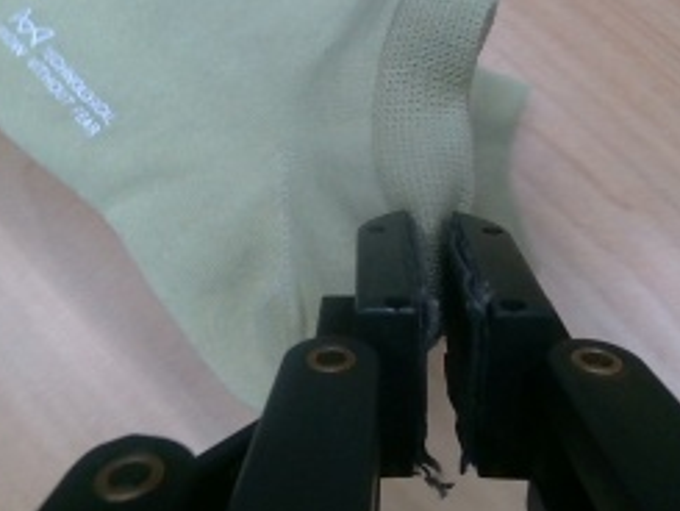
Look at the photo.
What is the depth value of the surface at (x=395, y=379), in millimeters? About 76 mm.
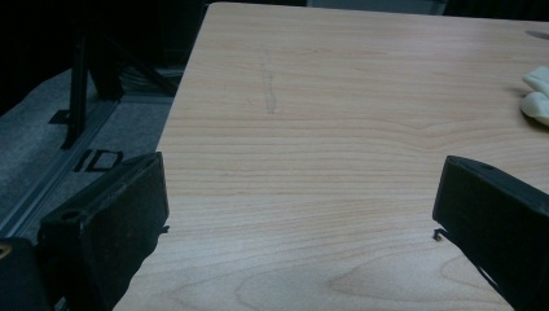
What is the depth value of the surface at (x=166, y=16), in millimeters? About 1238 mm.
